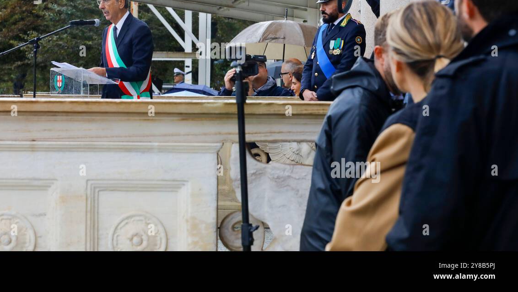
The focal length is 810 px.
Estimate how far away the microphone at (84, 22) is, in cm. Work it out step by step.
Edge pixels: (69, 22), (100, 22)
Real size across the view ~ 29.4 cm
Size in the image = 100 - 69 = 31 px
Depth = focal length * real size / size in the image = 810 * 29.4 / 31 = 768.2 cm
